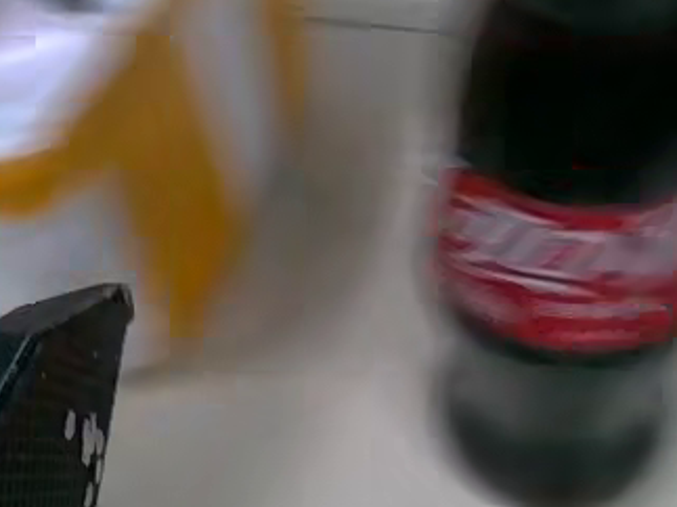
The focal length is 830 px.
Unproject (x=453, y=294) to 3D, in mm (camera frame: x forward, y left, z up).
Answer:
(165, -23, -8)

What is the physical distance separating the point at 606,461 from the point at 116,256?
0.424 feet

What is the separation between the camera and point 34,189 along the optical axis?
0.169 metres

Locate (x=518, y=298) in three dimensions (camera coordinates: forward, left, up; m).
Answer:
(0.153, -0.033, -0.008)

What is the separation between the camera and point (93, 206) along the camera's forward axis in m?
0.184

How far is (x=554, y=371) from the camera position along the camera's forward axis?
0.541 feet

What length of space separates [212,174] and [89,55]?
63mm

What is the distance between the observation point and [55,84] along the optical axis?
7.06 inches

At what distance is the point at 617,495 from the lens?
0.212 meters

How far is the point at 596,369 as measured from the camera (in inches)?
6.40

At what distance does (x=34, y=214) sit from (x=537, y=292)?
0.343 ft

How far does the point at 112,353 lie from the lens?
92 millimetres

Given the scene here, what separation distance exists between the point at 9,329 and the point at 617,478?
17.5 centimetres

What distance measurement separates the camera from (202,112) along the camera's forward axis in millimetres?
230

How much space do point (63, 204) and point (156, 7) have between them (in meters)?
0.057

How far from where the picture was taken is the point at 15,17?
19.3cm

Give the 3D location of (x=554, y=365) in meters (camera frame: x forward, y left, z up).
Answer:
(0.163, -0.042, -0.022)
